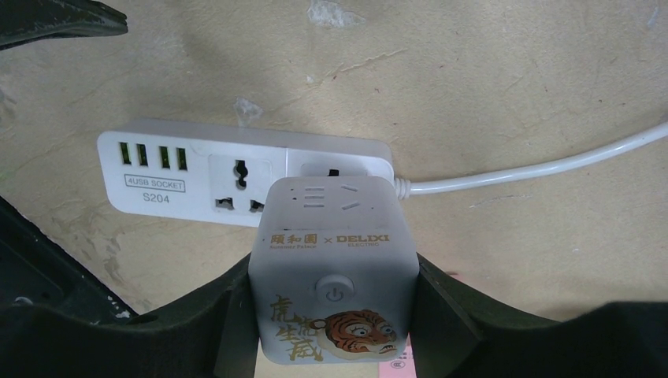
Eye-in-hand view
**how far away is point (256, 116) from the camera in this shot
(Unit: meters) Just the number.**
0.199

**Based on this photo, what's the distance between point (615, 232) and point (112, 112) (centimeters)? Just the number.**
31.9

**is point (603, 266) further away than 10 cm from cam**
yes

